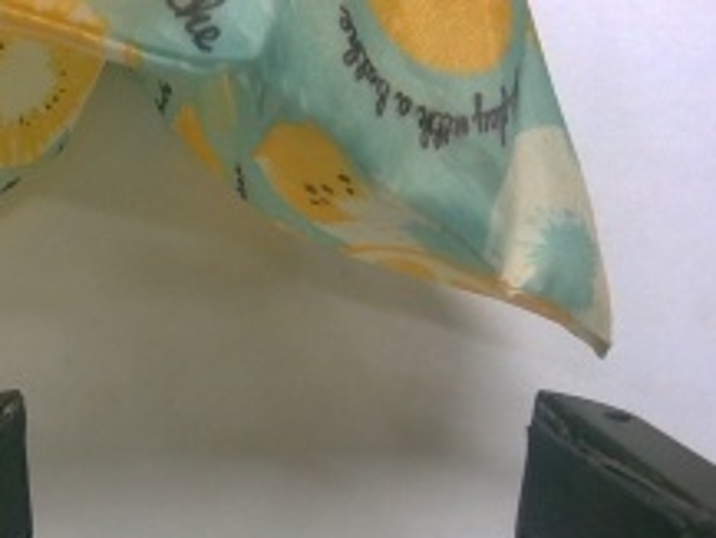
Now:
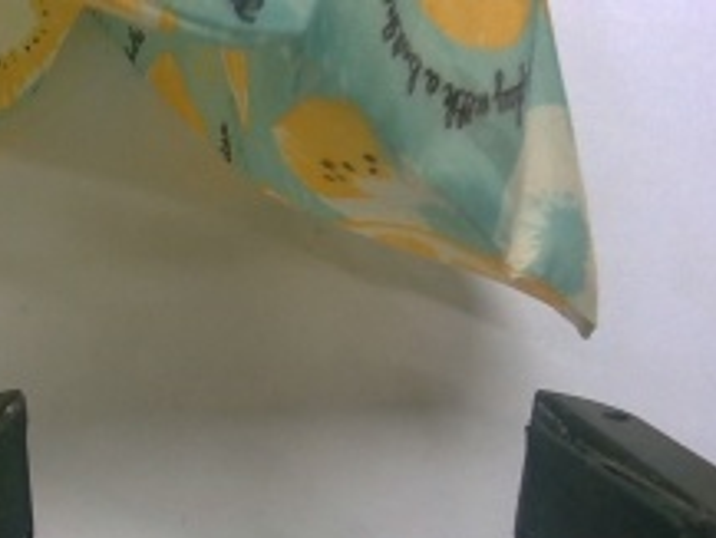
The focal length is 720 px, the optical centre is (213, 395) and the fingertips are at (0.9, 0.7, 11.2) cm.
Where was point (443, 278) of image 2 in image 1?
[451, 303]
